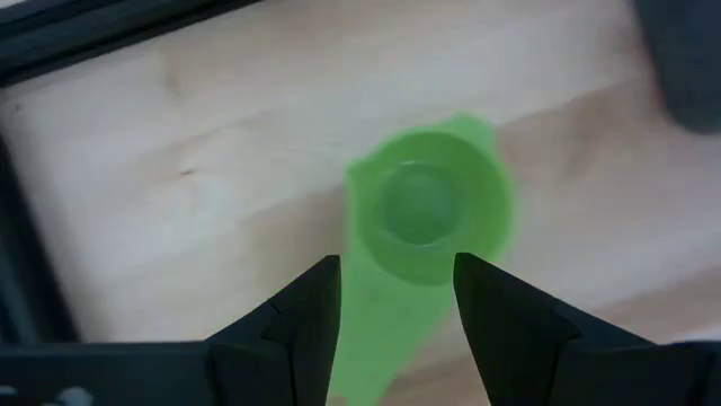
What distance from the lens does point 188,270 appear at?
169 mm

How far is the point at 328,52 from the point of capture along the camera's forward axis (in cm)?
17.8

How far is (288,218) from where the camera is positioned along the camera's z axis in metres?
0.172

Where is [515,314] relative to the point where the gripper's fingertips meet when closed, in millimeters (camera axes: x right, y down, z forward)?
(20, 2, -39)

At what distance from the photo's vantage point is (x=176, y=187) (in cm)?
17.1

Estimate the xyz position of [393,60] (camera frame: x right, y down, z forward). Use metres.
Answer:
(0.015, -0.072, 0.179)

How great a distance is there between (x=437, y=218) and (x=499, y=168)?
37mm

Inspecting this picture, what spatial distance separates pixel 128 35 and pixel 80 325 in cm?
13.6

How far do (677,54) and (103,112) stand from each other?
28.3 cm

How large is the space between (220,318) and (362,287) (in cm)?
6.7

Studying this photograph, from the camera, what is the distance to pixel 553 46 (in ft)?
0.597

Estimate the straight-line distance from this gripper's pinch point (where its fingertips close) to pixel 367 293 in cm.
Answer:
6.2

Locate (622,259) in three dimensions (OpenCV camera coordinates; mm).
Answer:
(126, 26, 175)

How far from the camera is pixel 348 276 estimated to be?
6.60 inches

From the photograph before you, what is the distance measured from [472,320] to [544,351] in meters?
0.030

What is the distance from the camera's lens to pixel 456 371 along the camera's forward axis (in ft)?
0.556

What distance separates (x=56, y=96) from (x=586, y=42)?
0.261 m

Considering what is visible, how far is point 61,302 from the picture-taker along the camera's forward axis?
16.4cm

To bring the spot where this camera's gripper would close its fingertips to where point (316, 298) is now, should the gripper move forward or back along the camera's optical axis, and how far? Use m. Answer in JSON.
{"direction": "back", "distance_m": 0.034}

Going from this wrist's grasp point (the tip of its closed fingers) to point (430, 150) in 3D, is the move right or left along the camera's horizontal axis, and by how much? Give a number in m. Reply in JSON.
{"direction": "right", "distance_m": 0.022}

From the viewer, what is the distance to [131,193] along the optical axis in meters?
0.170

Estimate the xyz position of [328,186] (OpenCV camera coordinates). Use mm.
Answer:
(-17, -9, 174)
